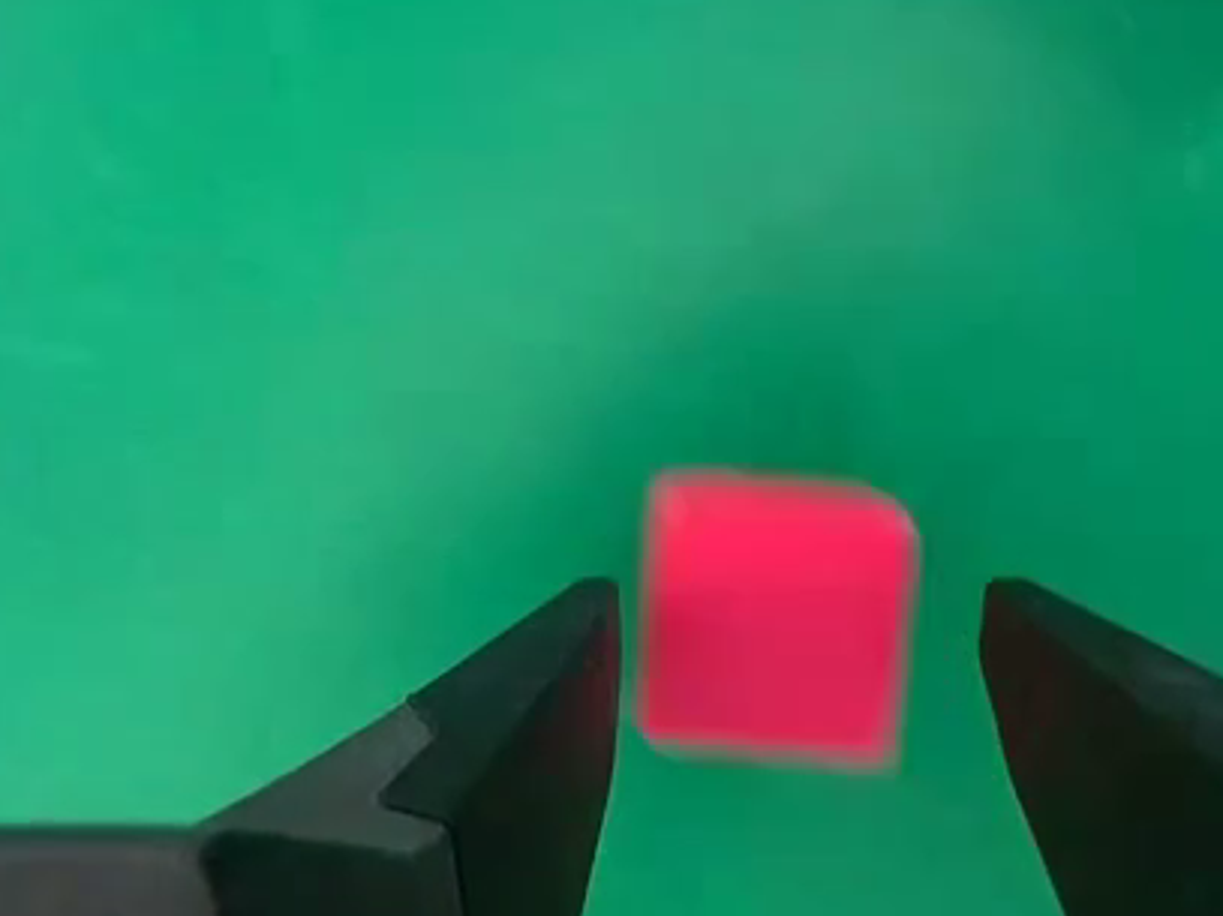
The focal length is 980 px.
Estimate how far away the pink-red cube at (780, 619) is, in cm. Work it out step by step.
True span ≈ 3.8 cm
Edges: (640, 606), (906, 632)
Apparent span = √((906 − 640)² + (632 − 606)²) = 267 px
Depth = focal length × true span / apparent span = 980 × 3.8 / 267 = 13.9 cm
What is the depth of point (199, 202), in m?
0.147
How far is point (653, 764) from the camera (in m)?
0.152
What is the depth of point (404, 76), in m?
0.146
